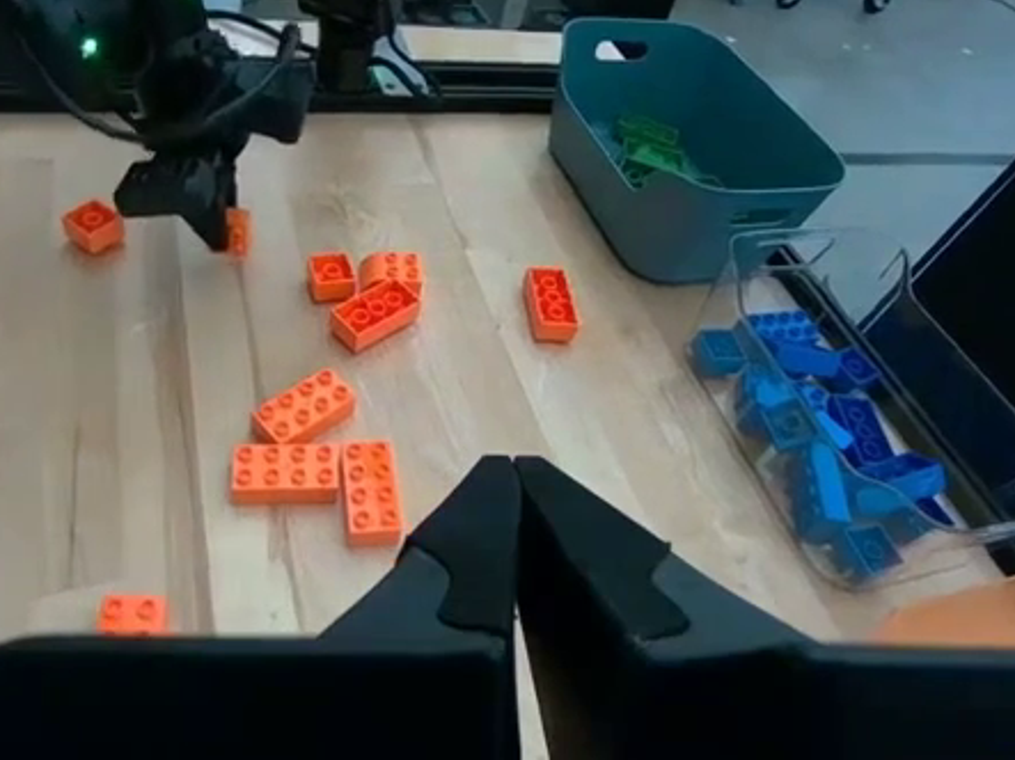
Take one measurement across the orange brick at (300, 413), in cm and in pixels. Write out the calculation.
Actual size ~ 6.7 cm
Edge pixels: (257, 439), (346, 387)
Apparent size = sqrt((346 - 257)**2 + (439 - 387)**2) = 103 px
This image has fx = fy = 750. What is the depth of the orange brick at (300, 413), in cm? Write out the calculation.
Distance = focal length * actual size / apparent size = 750 * 6.7 / 103 = 48.8 cm
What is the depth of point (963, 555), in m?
0.529
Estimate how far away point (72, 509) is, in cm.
43.3
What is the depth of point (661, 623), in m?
0.060
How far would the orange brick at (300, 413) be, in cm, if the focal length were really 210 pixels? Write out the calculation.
Distance = focal length * actual size / apparent size = 210 * 6.7 / 103 = 13.7 cm
